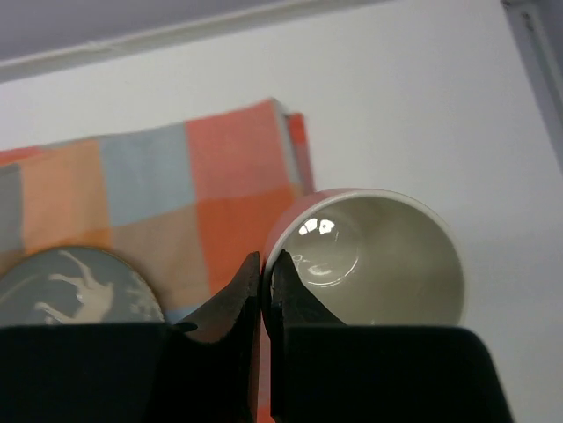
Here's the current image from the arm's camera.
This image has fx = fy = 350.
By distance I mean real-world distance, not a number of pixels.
Operator: From point <433, 70>, how far is point <520, 263>? No need to be exact.
Robot: Approx. 9 inches
Operator: Estimate how far from the lens point <48, 82> is. No need to be exact.
Robot: Approx. 17 inches
Operator: How far into the scene is point <202, 31>, counting from the camera? No need to be exact.
Robot: Approx. 17 inches
Operator: What's the distance from my viewpoint to point <433, 70>? No need to be exact.
Robot: Approx. 15 inches
